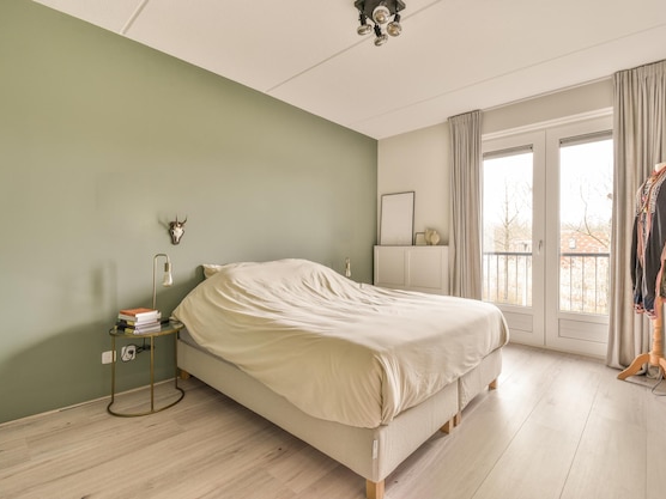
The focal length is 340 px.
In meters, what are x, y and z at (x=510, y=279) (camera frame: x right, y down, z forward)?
(2.10, 0.35, 3.90)

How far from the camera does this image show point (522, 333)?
12.3 ft

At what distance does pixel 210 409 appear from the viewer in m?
2.36

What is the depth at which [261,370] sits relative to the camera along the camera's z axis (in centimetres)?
192

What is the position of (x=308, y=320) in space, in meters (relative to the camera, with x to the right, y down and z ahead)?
(-0.15, 0.44, 2.10)

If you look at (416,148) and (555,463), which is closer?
(555,463)

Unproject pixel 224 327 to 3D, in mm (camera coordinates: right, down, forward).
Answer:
(-741, 534, 2321)

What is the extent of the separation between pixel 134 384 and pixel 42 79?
2284 millimetres

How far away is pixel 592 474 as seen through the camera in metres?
1.62

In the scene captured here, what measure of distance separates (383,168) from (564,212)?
7.87 feet

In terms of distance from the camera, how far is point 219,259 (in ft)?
10.6

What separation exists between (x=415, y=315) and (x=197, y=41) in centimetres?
265

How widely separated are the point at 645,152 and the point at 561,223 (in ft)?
2.97

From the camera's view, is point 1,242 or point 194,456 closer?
point 194,456

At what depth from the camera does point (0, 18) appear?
2172mm

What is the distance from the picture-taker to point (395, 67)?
296cm

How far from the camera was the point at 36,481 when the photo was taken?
1653 mm

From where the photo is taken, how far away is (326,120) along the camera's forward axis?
4.24 meters

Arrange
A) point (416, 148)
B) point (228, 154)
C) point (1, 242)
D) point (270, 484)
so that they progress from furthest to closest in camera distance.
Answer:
1. point (416, 148)
2. point (228, 154)
3. point (1, 242)
4. point (270, 484)

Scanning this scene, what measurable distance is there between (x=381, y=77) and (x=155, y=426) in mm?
3314

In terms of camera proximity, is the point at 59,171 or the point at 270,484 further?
the point at 59,171

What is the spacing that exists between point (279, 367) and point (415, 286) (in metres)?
2.95

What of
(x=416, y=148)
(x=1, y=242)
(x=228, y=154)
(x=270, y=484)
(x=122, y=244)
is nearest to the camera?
(x=270, y=484)
